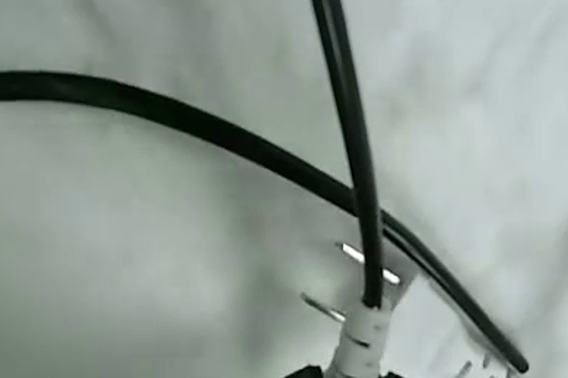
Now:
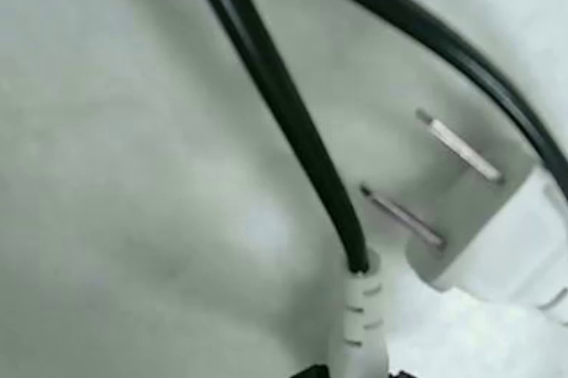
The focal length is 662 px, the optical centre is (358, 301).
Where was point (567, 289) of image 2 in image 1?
[470, 362]
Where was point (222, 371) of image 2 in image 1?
out of view
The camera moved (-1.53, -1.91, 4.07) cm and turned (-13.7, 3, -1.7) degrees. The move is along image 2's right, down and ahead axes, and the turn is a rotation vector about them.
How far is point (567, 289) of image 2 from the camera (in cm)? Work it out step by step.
Same point in image 1: (470, 362)
Lens distortion: small
Without the rotation = (470, 362) rotated by (13.7, -3, 1.7) degrees = (436, 206)
Disparity in x = 436 - 567 = -131 px
Pixels from centre = 436 - 358 = 78 px
Depth = (focal length * move right - pixels from centre * move ahead) / disparity = (662 * (-1.53) - 78 * 4.07) / (-131) = (-1012.86 - 317.46) / (-131) = -1330.32 / (-131) = 10.2 cm
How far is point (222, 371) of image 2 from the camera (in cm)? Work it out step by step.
Same point in image 1: out of view, so can't triangulate
Depth by eye: about 13.3 cm
